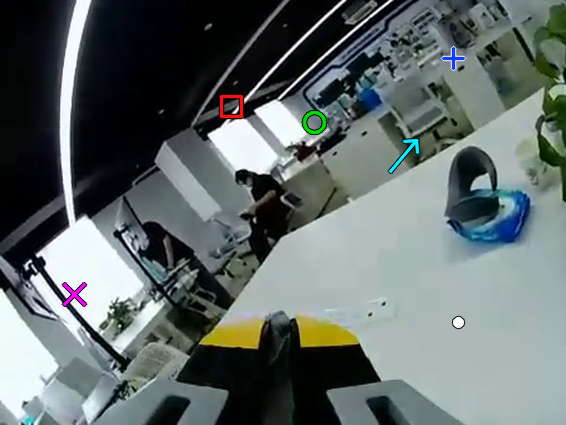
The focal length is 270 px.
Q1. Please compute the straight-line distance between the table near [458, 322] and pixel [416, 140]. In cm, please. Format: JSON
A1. {"value_cm": 235}

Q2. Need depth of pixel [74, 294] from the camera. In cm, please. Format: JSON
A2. {"value_cm": 319}

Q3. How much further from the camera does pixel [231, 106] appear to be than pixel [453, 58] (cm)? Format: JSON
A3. {"value_cm": 307}

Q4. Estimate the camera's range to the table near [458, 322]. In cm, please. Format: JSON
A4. {"value_cm": 30}

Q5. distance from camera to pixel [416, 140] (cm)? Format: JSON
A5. {"value_cm": 224}

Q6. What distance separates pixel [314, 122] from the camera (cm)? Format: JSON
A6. {"value_cm": 540}

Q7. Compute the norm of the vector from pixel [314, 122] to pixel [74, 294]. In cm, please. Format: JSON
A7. {"value_cm": 567}

